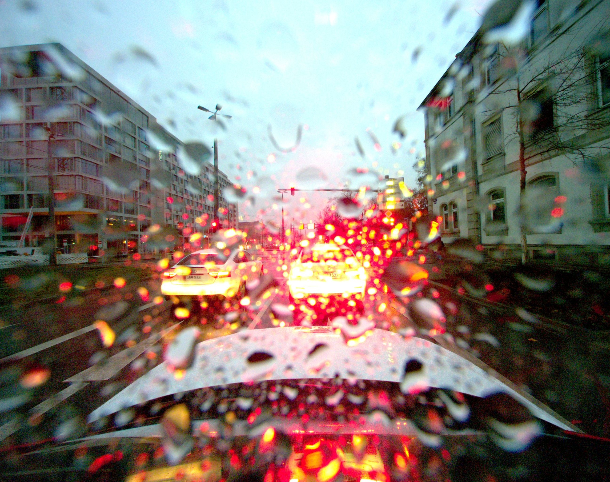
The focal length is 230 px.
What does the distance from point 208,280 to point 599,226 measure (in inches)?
488

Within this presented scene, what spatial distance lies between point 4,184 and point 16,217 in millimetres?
8101

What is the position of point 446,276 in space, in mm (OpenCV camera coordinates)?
(4707, 1239, 7859)

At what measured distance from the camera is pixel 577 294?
4.70 m

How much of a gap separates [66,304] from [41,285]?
5.56 meters

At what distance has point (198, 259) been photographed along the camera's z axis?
5.30 metres

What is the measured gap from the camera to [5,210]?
40.5 m

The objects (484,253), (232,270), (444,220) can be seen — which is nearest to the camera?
(232,270)

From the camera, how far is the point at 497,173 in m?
11.7

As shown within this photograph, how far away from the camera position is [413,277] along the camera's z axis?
29.9 ft

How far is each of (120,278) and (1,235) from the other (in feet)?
207

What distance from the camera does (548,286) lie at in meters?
5.23

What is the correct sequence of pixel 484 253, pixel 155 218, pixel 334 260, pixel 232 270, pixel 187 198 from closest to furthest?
1. pixel 334 260
2. pixel 232 270
3. pixel 484 253
4. pixel 155 218
5. pixel 187 198

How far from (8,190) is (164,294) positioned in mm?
61565

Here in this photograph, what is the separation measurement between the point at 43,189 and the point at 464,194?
62.4 meters

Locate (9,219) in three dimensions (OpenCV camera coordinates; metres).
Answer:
(-58.89, -3.83, 44.82)

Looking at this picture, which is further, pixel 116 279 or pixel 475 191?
pixel 475 191

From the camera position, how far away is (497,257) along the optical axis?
12.0 metres

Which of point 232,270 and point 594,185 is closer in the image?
point 232,270

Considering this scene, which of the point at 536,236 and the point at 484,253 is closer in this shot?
the point at 536,236

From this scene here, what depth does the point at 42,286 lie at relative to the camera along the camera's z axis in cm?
876

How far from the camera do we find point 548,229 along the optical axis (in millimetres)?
9369

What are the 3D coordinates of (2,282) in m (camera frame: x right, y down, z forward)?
(-14.87, 2.03, 11.08)
